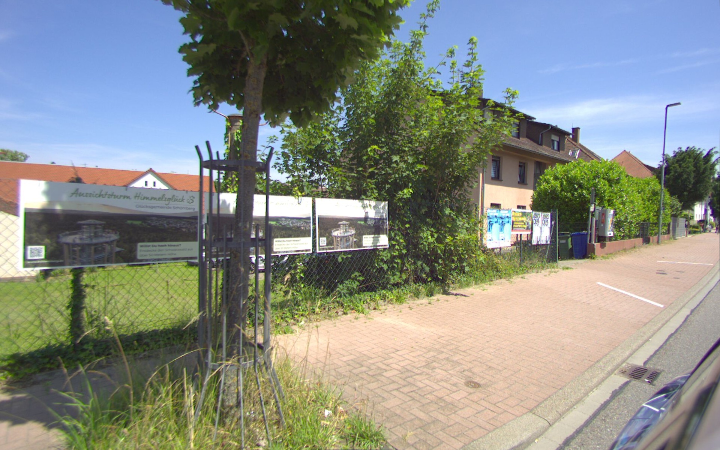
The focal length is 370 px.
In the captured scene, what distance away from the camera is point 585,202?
1603 cm

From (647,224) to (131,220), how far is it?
25604 mm

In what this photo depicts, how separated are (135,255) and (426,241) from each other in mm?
4396

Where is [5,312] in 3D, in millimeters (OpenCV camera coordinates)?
(-11593, 2928, 12358)

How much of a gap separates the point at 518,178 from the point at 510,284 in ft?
58.0

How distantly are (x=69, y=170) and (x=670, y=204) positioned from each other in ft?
162

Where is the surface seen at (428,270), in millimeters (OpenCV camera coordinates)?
(1358, 895, 6872)

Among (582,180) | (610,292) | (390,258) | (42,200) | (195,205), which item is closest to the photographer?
(42,200)

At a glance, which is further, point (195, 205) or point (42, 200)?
point (195, 205)

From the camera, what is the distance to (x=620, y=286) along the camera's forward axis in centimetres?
807

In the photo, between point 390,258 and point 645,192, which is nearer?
point 390,258

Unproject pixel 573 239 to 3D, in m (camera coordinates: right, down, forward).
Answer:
(9.38, 0.77, 15.96)

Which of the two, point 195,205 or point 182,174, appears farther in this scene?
point 182,174

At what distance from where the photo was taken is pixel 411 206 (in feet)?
22.1

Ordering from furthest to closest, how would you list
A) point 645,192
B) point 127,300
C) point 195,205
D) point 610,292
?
1. point 645,192
2. point 127,300
3. point 610,292
4. point 195,205

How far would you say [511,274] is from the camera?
8.71 meters

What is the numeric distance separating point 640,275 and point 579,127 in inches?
1372

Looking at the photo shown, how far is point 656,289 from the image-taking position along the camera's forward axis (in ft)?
26.0

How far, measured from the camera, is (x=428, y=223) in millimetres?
6715

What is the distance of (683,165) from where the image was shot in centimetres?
3002

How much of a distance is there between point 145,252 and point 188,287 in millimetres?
14204

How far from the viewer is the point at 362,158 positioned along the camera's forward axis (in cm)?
589

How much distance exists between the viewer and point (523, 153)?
23.7 metres
